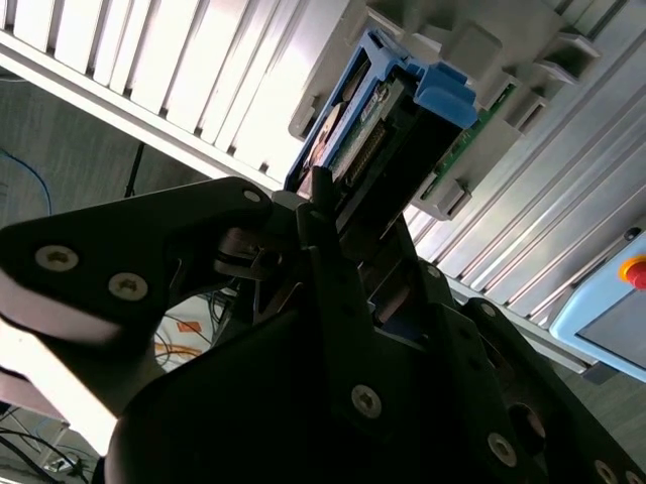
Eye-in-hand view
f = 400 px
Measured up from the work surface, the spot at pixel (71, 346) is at 37.1 centimetres.
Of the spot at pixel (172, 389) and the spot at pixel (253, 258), the spot at pixel (172, 389) is higher.
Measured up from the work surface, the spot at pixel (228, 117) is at 0.0 centimetres.
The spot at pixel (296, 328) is 35.4 centimetres above the work surface.
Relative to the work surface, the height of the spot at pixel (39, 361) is 37.2 centimetres.
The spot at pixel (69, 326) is 37.1 centimetres above the work surface.
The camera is 41.6 centimetres above the work surface.
